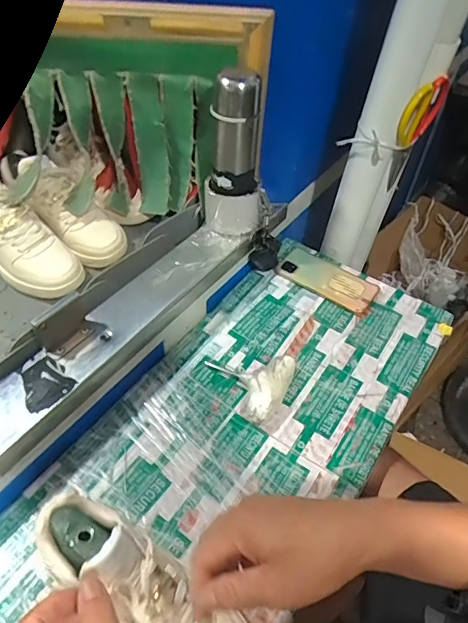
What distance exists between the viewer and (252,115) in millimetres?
641

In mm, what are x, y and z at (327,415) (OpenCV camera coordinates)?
(126, 140, 631)

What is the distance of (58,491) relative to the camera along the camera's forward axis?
1.788 feet

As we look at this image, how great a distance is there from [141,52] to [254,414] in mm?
526

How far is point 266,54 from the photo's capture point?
2.146 feet

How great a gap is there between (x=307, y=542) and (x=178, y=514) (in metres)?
0.25

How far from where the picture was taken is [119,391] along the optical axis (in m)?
0.64

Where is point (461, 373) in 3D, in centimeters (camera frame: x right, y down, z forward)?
(73.4, 20.2, 151.9)

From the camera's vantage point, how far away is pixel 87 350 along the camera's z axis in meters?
0.59

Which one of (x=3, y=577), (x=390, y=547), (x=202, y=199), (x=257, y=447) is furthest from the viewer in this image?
(x=202, y=199)

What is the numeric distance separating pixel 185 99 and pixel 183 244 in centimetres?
21.4

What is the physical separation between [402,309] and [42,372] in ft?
1.80

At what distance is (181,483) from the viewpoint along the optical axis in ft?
1.84

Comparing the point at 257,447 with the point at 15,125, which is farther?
the point at 15,125

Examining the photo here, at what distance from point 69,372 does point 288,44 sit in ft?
2.10

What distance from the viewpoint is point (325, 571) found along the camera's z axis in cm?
32.3

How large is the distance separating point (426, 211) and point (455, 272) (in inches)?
8.59

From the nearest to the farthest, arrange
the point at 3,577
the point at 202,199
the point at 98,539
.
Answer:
1. the point at 98,539
2. the point at 3,577
3. the point at 202,199

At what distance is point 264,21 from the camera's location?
0.61 metres

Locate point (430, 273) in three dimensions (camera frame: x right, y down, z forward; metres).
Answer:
(0.615, -0.118, 1.471)

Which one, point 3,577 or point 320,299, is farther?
point 320,299

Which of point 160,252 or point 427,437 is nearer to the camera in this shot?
point 160,252

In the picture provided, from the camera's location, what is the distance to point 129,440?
592 millimetres
